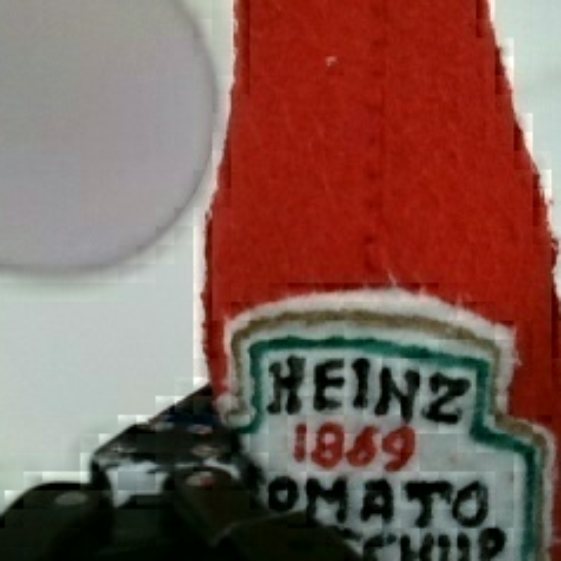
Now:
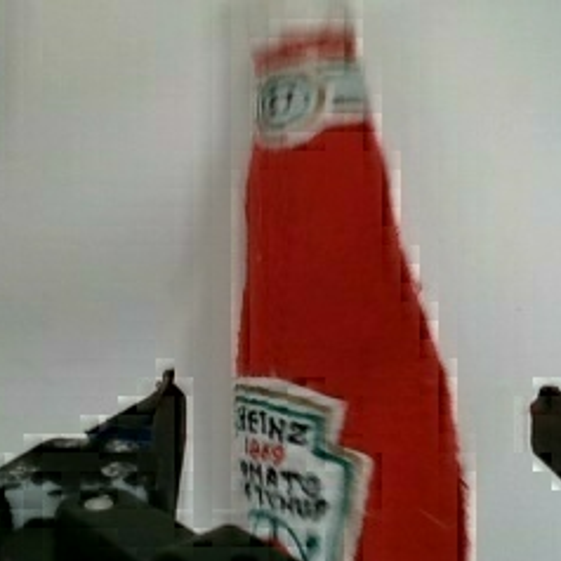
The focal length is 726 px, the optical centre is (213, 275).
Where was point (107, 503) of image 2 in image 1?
on the gripper
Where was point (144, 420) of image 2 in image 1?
on the gripper
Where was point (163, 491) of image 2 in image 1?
on the gripper
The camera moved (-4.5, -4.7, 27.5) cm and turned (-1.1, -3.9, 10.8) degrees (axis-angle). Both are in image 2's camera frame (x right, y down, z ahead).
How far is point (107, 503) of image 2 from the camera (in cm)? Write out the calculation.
Same point in image 1: it moves with the camera, so can't triangulate
Depth ≈ 10.1 cm
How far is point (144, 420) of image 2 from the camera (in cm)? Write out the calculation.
Same point in image 1: it moves with the camera, so can't triangulate
Depth ≈ 13.4 cm
